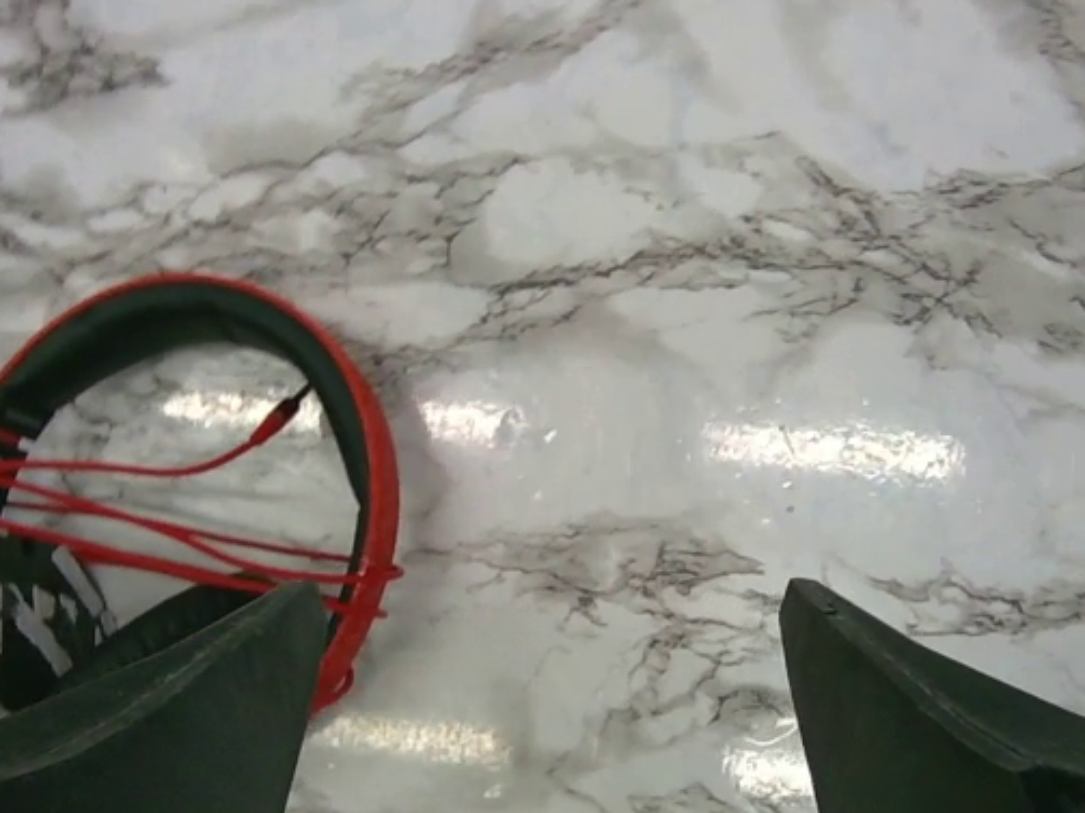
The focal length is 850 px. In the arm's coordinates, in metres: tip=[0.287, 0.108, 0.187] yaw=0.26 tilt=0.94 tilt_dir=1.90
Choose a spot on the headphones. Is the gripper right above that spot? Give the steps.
Headphones: pixel (5, 622)
Where the gripper would land: (612, 575)
Gap right in the picture ≈ -0.201 m
Gap up in the picture ≈ -0.012 m
Picture right, in the arm's axes = (cos(yaw), sin(yaw)) = (cos(0.26), sin(0.26)) = (0.966, 0.257)
Picture up, in the arm's axes = (-sin(yaw), cos(yaw)) = (-0.257, 0.966)
Move = gap right × picture right + gap up × picture up = -0.201 × (0.966, 0.257) + (-0.012) × (-0.257, 0.966) = (-0.191, -0.063) m
New position = tip + move = (0.287, 0.108) + (-0.191, -0.063) = (0.096, 0.045) m
Length of the move = √((-0.191)² + (-0.063)²) = 0.201 m
Lined up (within 0.02 m)? 0.201 ≥ 0.02, so no
